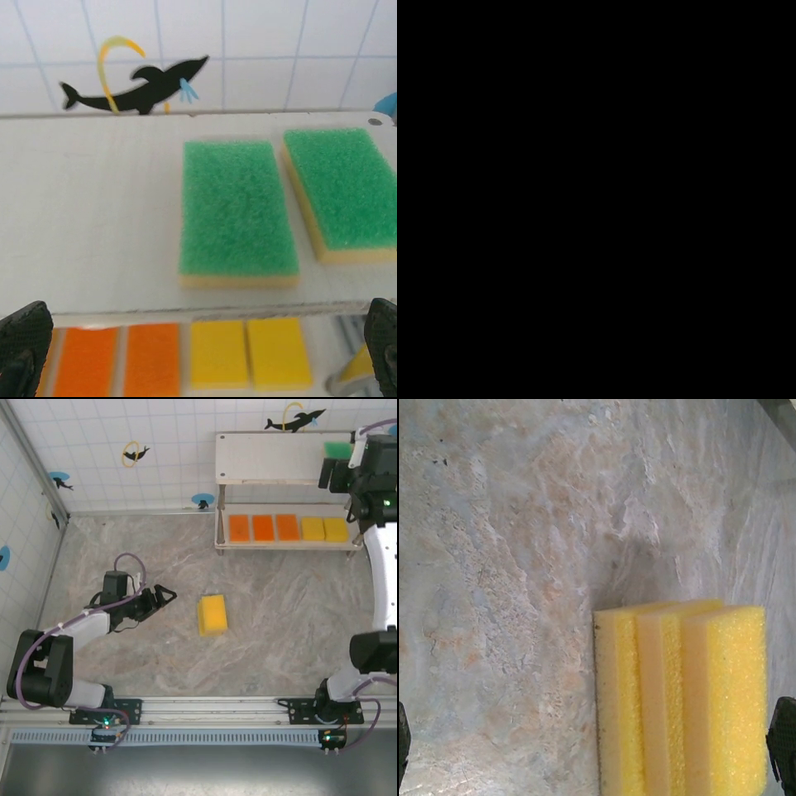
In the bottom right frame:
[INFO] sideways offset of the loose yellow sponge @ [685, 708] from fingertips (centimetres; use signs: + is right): 5
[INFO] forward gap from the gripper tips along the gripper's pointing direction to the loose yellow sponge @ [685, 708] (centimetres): 7
